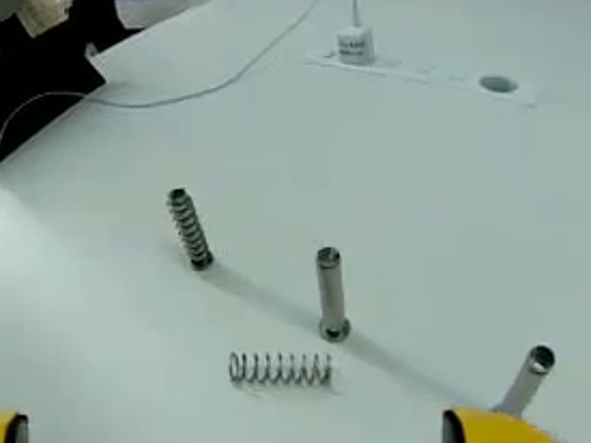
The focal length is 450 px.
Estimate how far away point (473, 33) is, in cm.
52.7
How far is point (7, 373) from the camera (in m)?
0.256
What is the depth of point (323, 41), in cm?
58.7
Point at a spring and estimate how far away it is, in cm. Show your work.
Position in the image: (250, 370)
Edges: (228, 369), (332, 369)
Apparent span = 332 - 228 = 104 px
True span ≈ 5.3 cm
Distance from the camera = focal length * true span / apparent span = 450 * 5.3 / 104 = 22.9 cm
